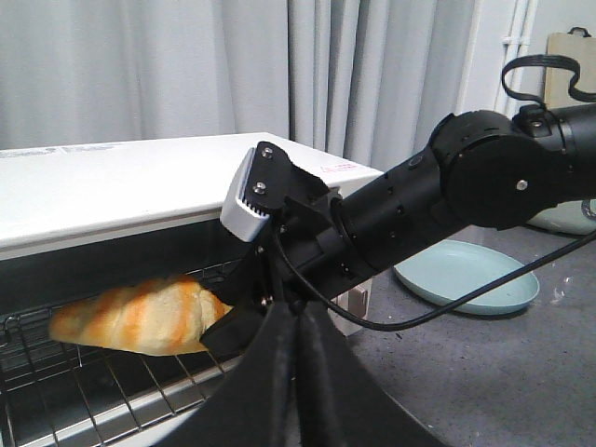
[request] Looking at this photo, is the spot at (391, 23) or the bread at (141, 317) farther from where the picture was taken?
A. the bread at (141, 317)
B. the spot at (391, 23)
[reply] B
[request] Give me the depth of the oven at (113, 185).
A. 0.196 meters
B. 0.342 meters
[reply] B
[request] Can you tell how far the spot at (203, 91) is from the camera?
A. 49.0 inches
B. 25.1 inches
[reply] B
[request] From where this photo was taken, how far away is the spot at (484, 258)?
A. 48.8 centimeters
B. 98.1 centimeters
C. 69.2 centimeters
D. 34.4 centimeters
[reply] C
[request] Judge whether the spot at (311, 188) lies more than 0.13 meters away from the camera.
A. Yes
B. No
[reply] A
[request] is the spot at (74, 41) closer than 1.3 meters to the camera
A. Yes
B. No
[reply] A
